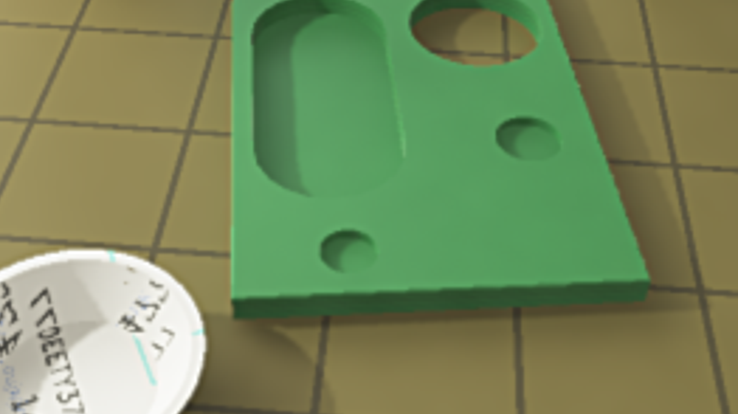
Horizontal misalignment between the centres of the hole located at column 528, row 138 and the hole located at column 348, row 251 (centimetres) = 7.3
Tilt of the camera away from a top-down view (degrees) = 45
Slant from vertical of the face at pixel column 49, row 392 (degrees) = 90
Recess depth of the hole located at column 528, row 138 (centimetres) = 0.3
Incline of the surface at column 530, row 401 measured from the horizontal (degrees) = 0
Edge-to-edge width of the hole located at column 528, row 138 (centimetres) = 2.1
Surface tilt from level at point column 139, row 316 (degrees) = 55
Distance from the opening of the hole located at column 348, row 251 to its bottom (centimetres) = 0.3
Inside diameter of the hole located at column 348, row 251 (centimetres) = 1.6
